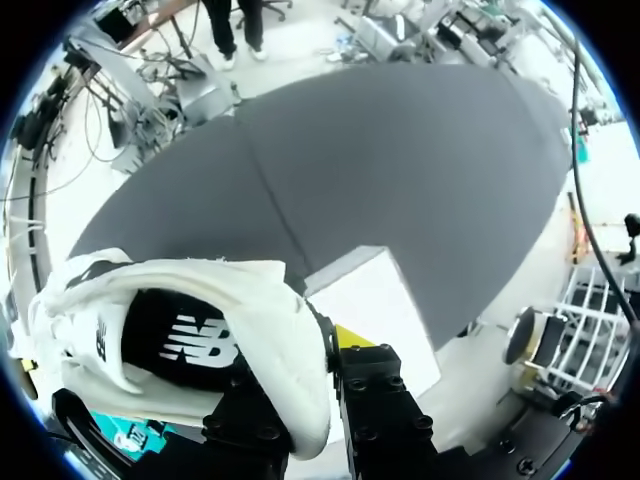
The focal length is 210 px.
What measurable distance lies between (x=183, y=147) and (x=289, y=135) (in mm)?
220

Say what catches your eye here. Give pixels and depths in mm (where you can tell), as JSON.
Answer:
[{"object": "white cardboard shoebox", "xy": [385, 311], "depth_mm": 277}, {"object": "sneaker", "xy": [201, 325]}]

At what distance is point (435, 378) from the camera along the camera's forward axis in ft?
0.96

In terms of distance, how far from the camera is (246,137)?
343 mm

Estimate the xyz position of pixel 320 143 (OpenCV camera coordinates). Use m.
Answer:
(0.002, -0.187, 0.358)

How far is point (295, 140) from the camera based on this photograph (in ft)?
1.16

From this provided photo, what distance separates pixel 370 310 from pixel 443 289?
0.23 m

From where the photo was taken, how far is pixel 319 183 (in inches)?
14.13

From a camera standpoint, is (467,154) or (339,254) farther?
(467,154)

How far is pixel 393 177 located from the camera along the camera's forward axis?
37.4 centimetres

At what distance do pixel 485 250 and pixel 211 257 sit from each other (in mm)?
606

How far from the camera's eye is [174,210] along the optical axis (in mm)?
330

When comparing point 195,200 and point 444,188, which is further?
point 444,188

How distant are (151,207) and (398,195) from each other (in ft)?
1.61

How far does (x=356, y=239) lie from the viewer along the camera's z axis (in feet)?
1.20

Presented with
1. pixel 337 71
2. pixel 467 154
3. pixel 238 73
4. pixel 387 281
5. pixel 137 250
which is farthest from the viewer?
pixel 238 73

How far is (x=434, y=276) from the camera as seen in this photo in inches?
15.23

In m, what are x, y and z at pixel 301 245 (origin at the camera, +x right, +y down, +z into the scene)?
(-0.030, 0.001, 0.357)
